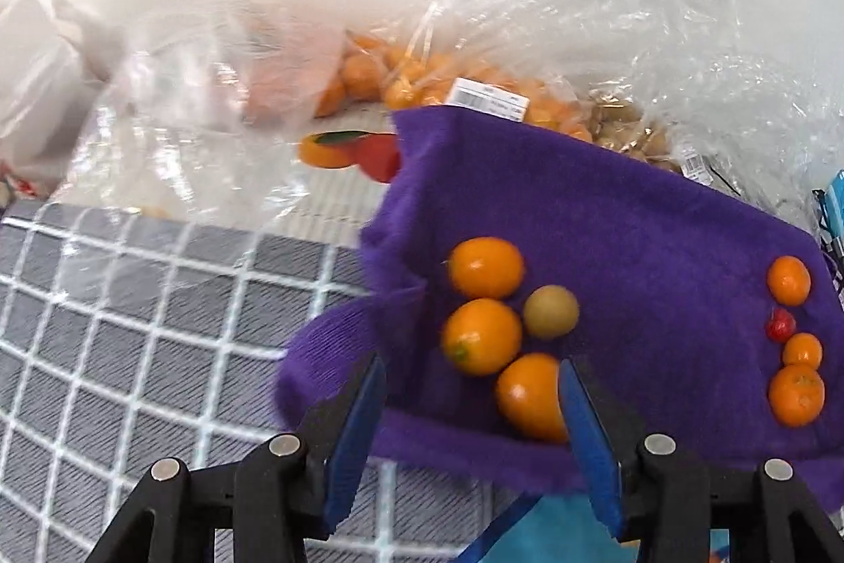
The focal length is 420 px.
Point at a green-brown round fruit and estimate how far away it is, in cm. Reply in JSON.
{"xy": [551, 312], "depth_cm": 19.5}
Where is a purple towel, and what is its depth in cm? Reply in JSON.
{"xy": [650, 227], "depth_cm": 28.0}
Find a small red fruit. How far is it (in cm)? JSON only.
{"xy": [780, 324], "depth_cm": 23.1}
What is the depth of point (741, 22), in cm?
30.0
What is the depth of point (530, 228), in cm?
25.3
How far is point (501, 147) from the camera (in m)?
0.26
